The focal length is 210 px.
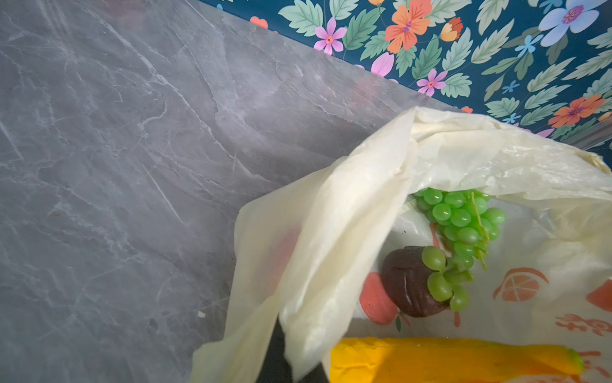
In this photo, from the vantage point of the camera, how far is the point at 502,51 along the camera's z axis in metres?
0.411

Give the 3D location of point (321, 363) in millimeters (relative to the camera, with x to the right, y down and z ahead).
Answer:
(8, 47, 62)

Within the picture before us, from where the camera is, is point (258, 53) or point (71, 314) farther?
point (258, 53)

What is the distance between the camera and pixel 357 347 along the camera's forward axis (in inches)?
5.92

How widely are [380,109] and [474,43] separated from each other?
0.760ft

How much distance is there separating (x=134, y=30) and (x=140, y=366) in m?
0.337

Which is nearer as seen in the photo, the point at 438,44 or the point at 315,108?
the point at 315,108

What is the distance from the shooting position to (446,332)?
0.704ft

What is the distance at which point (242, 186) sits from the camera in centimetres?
21.7

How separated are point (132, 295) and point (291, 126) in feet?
0.736

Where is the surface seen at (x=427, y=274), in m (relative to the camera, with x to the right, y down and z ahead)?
(0.116, 0.068, 0.187)

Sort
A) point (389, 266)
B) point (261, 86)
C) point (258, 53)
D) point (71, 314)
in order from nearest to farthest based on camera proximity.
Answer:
point (71, 314) < point (389, 266) < point (261, 86) < point (258, 53)

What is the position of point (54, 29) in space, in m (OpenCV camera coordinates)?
(-0.259, -0.164, 0.230)

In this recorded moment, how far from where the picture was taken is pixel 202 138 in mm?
228

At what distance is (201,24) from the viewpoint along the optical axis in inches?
12.44

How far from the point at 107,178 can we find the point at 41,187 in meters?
0.040

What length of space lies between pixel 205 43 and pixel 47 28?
0.159 metres

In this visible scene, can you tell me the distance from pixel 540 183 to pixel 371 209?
0.734 feet

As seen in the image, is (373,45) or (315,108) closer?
(315,108)

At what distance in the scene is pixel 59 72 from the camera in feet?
0.687

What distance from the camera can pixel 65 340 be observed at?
131mm

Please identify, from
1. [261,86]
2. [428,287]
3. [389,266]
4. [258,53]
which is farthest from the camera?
[258,53]

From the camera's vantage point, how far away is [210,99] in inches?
10.06
